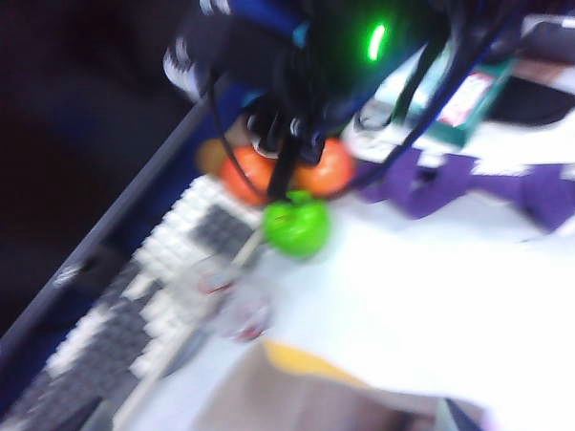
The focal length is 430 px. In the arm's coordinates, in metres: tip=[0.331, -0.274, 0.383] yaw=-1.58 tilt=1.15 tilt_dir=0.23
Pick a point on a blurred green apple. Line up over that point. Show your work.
Blurred green apple: pixel (298, 225)
Where the gripper would land: below the picture
Gap right in the picture ~ -0.147 m
Gap up in the picture ~ 0.255 m
Picture right, in the arm's axes = (cos(yaw), sin(yaw)) = (cos(-1.58), sin(-1.58)) = (-0.009, -1.000)
Picture up, in the arm's axes = (-sin(yaw), cos(yaw)) = (1.000, -0.009)
Move = gap right * picture right + gap up * picture up = -0.147 * (-0.009, -1.000) + 0.255 * (1.000, -0.009) = (0.256, 0.145) m
New position = tip + move = (0.331, -0.274) + (0.256, 0.145) = (0.587, -0.129) m
Length of the move = sqrt(0.256**2 + 0.145**2) = 0.294 m
Already lined up (within 0.02 m)? 0.294 >= 0.02, so no
